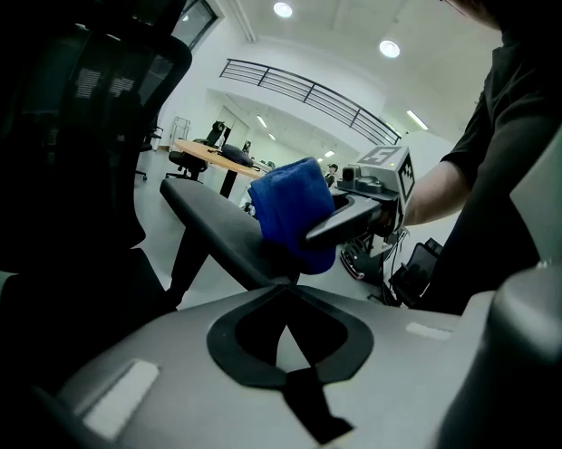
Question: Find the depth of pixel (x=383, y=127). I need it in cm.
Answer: 279.7 cm.

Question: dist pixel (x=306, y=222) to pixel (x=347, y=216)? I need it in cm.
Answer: 4.4 cm.

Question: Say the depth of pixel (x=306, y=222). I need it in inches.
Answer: 5.2 in.

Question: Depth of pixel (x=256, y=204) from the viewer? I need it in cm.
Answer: 14.1 cm.

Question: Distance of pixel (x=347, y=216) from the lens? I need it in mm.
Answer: 132 mm.

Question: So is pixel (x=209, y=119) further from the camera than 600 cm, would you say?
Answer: No.

